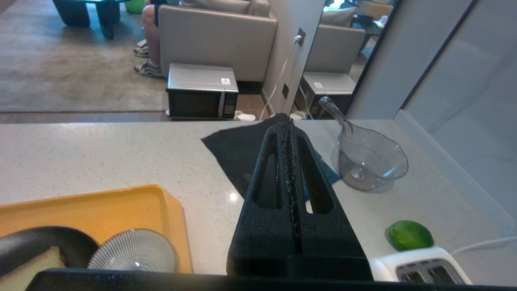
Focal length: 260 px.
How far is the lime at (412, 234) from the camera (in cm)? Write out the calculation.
Actual size ≈ 8.3 cm
Edge pixels: (387, 238), (429, 232)
Size in pixels = √((429 - 387)² + (238 - 232)²) = 42 px
Depth = focal length · actual size / size in pixels = 260 · 8.3 / 42 = 51.4 cm
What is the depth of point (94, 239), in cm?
42.2
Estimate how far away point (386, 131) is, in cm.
85.1
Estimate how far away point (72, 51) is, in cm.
228.0
